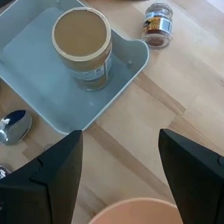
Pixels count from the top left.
**Along its longest axis, how long is the small spice jar seen at (158, 25) (millimeters)? Reply in plain English.**
Around 64 millimeters, longest side.

**The small spice jar seen at (158, 25): how wide (millimeters)? Reply in plain English.**
Probably around 41 millimeters.

**Is it the brown-lidded cup seen at (82, 47) or the small spice jar seen at (158, 25) that's farther from the camera? Reply in plain English.**
The small spice jar, it's more distant.

